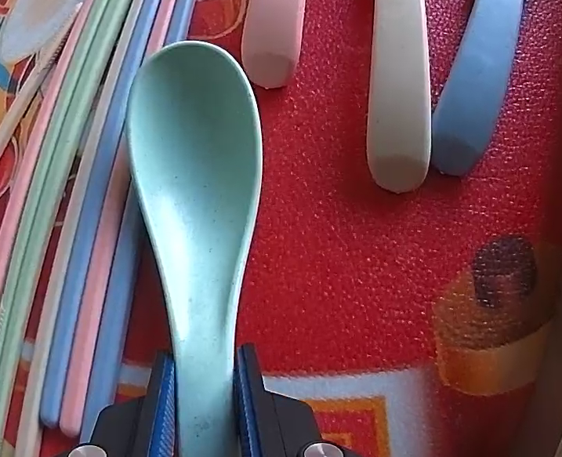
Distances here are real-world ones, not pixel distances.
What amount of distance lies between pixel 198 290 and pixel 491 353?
0.261ft

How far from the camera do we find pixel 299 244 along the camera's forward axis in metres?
0.13

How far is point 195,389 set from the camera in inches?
4.22

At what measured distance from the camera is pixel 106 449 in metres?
0.07

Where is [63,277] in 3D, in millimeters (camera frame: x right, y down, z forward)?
(-65, 15, 134)

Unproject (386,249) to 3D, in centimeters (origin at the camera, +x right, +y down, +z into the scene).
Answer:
(2.8, 0.5, 12.9)

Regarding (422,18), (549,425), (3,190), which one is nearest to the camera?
(549,425)

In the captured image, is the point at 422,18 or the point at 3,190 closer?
the point at 422,18

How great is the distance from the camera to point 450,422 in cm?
11.7

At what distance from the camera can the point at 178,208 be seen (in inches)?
4.91

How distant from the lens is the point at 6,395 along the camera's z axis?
13.1cm

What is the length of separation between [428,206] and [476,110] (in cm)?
3.0

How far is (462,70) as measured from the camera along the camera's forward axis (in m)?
0.12

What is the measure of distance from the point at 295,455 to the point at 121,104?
114mm

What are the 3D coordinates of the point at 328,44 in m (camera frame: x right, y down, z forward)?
(0.016, -0.057, 0.144)

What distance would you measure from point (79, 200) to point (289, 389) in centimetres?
8.4

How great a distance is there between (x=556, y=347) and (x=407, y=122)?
0.227ft

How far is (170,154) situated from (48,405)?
0.08 metres

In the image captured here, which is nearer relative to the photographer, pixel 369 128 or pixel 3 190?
pixel 369 128

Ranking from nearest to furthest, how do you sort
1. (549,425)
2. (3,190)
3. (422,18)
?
(549,425)
(422,18)
(3,190)

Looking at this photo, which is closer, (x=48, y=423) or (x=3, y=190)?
(x=48, y=423)

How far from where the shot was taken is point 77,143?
0.15 meters

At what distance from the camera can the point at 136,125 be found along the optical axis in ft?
0.42
